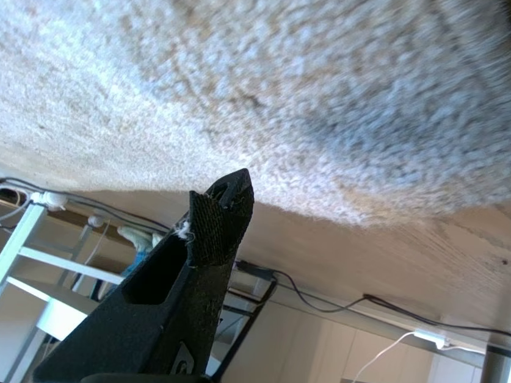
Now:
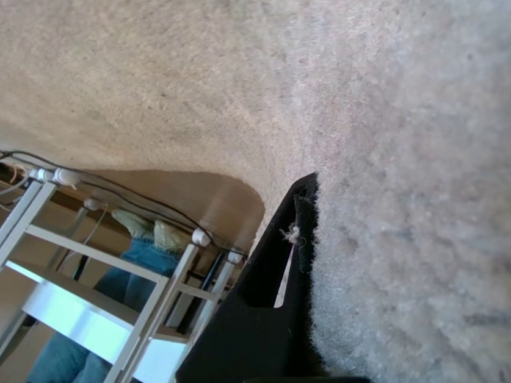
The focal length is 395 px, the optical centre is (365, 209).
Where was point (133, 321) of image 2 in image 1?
hidden
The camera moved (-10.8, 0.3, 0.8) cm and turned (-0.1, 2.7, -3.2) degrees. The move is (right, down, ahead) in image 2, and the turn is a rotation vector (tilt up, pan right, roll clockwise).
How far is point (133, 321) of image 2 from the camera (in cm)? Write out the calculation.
Match in image 1: hidden, so can't triangulate
Depth ≈ 107.6 cm
